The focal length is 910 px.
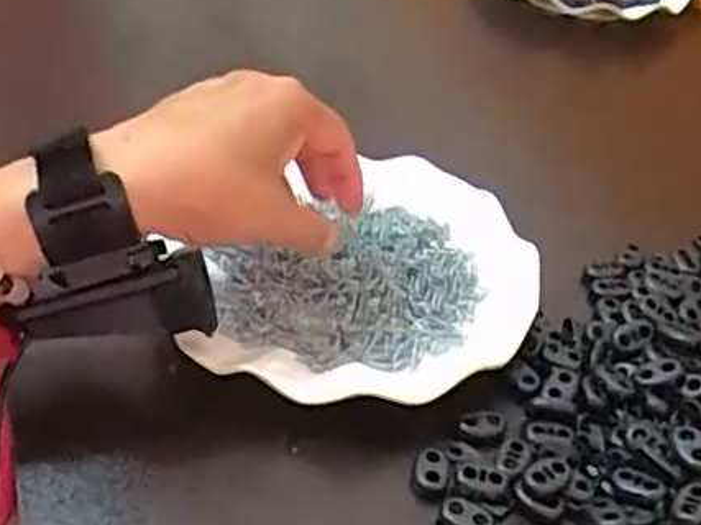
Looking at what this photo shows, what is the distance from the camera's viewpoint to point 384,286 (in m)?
0.430

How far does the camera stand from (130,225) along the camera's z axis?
33.0 centimetres

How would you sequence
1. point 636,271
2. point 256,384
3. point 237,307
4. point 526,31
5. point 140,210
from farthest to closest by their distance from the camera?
point 526,31 > point 636,271 > point 237,307 > point 256,384 > point 140,210

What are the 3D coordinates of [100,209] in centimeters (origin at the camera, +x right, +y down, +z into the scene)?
(-8.9, -1.9, 32.5)

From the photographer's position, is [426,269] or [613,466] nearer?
[613,466]

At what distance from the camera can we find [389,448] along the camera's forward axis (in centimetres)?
37.2

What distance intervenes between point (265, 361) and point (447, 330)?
0.287 ft

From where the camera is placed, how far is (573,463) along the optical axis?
369 mm

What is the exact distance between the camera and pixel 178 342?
1.226 ft

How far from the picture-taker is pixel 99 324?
0.361m

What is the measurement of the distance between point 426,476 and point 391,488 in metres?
0.015

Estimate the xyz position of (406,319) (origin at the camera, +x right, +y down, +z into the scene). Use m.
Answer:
(0.026, 0.026, 0.419)

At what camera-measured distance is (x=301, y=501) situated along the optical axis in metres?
0.361

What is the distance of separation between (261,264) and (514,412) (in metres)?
0.139

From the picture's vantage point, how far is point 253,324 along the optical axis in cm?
41.0

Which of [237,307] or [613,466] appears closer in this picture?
[613,466]

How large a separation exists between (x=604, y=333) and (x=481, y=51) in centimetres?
40.2

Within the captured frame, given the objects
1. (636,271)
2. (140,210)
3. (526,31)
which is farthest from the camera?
(526,31)

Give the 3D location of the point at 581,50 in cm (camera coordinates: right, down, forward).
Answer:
(18.8, -17.3, 74.9)

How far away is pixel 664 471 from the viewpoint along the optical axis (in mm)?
357

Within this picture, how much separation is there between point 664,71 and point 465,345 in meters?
0.444

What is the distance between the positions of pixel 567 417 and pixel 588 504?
42mm

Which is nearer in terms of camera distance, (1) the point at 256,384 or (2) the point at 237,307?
(1) the point at 256,384
